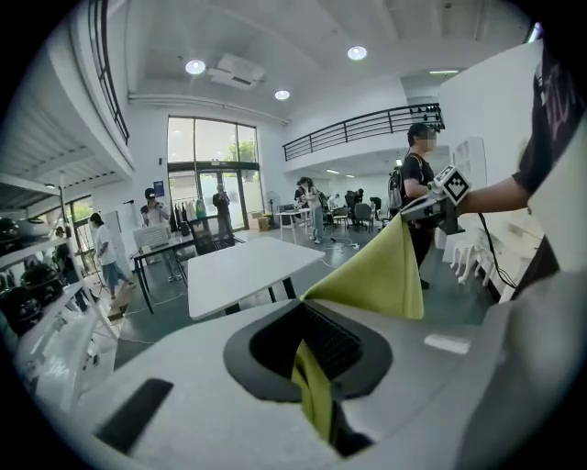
[request] whats closer to the camera pixel (215,155) or pixel (286,142)
[reply] Pixel (215,155).
[request] I wonder if pixel (249,119) is further away from the camera than pixel (178,239).
[reply] Yes.
[request] How far is pixel (366,143) from me, looking through this camera? (in metres)
[reply] 3.65m.
[request] Pixel (357,130) — depth? (in metres)
[reply] 3.73m.
[request] Checking: how far is pixel (343,138) from my camera right now? (in metres)
[reply] 4.09m.
[request] What is the distance between pixel (178,239) and pixel (286,142), measured point to point? (in metres)
[reply] 5.96m.
[request] Q: distance between pixel (343,138) and pixel (249,119)? (in metres)
[reply] 3.76m.
